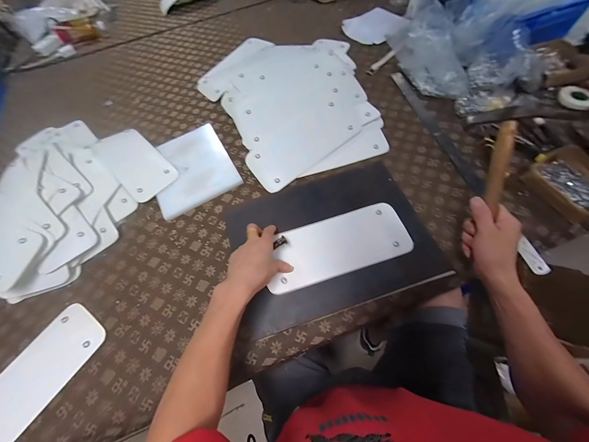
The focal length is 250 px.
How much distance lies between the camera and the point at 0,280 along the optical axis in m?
0.465

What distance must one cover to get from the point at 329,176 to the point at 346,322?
32.2 cm

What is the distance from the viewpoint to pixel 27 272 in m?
0.487

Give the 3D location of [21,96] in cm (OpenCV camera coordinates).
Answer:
(-92.9, -42.3, 84.4)

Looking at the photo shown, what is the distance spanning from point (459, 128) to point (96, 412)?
948 millimetres

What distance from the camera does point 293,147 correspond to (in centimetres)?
62.2

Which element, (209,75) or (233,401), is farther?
(233,401)

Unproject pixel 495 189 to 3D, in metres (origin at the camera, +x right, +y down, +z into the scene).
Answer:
(0.320, -0.050, 0.396)

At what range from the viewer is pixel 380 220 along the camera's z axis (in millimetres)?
524

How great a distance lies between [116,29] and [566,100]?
1.566 m

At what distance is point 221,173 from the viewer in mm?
619

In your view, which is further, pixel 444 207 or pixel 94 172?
pixel 94 172

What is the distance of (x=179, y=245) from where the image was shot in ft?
1.807

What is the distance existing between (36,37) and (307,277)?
4.812 ft

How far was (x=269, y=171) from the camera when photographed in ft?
1.958

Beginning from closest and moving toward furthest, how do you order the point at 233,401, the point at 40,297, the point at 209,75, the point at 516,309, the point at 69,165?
the point at 516,309, the point at 40,297, the point at 69,165, the point at 209,75, the point at 233,401

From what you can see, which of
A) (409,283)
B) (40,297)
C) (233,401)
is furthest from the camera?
(233,401)

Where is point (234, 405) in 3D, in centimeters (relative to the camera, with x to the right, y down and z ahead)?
(-24.5, 75.4, 101.5)

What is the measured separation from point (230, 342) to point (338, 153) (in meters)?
0.479

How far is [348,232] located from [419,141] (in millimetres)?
308

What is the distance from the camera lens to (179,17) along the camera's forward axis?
1.025m

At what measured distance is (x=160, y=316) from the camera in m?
0.483

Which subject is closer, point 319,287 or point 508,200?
point 319,287
